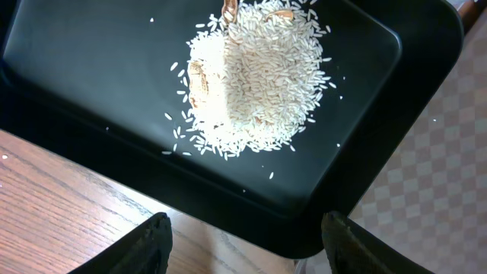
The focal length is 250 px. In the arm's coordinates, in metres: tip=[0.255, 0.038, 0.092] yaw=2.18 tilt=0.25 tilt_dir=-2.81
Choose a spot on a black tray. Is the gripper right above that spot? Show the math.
Black tray: pixel (66, 100)
Going straight down, the gripper lands at: (235, 153)
Gap right in the picture ≈ -0.123 m
Gap up in the picture ≈ 0.041 m
Picture right, in the arm's axes = (cos(yaw), sin(yaw)) = (cos(2.18), sin(2.18)) = (-0.572, 0.820)
Picture up, in the arm's axes = (-sin(yaw), cos(yaw)) = (-0.820, -0.572)
Move = gap right * picture right + gap up * picture up = -0.123 * (-0.572, 0.820) + 0.041 * (-0.820, -0.572) = (0.037, -0.124) m
New position = tip + move = (0.255, 0.038) + (0.037, -0.124) = (0.292, -0.086) m
Length of the move = sqrt(0.037^2 + (-0.124)^2) = 0.129 m
Lined up (within 0.02 m)? 0.129 >= 0.02, so no
